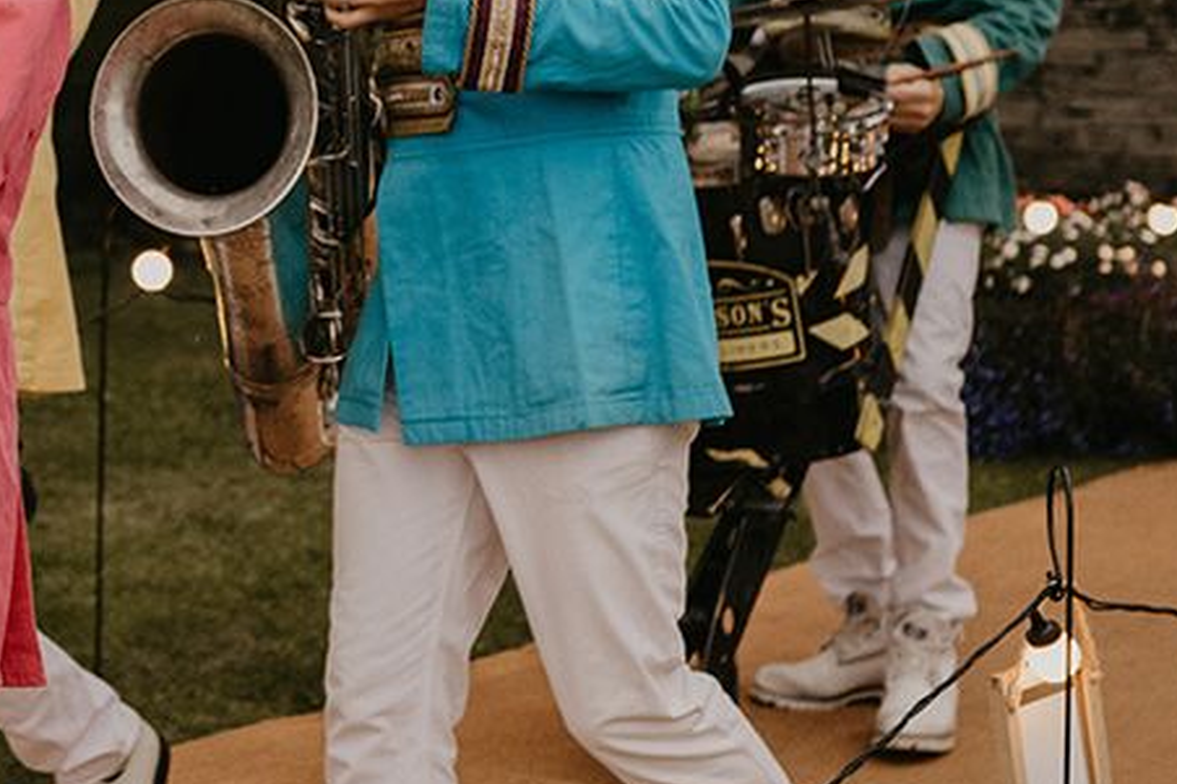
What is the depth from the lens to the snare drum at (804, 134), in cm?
534.0
